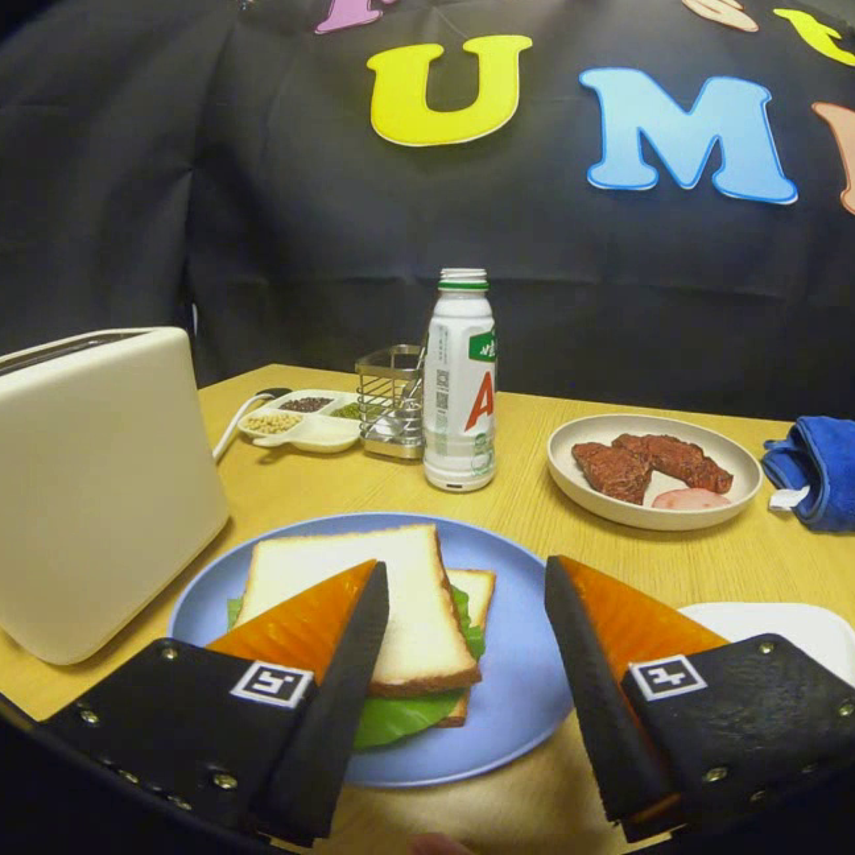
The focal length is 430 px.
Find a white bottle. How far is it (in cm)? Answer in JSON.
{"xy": [459, 388], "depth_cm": 34.1}
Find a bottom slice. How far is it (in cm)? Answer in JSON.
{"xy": [475, 598], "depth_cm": 21.6}
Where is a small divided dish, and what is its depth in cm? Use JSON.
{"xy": [304, 422], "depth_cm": 47.3}
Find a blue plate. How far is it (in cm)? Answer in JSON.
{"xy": [527, 670], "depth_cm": 17.4}
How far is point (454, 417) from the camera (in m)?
0.35
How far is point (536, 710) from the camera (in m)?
0.15
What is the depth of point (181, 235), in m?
0.78
